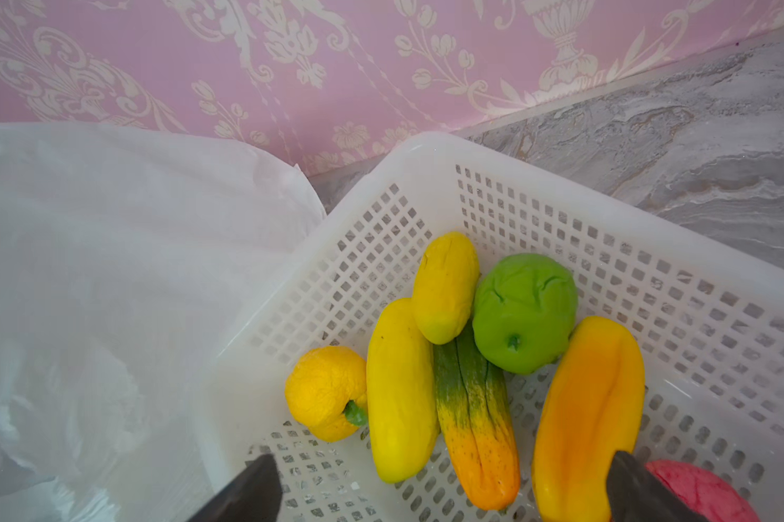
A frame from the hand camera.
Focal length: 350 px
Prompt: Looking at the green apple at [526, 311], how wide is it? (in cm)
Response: 6.6 centimetres

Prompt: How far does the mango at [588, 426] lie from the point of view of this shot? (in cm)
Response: 20.7 centimetres

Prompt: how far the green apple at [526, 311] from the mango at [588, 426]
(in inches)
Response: 2.8 inches

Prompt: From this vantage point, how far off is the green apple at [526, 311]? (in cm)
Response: 21.6 centimetres

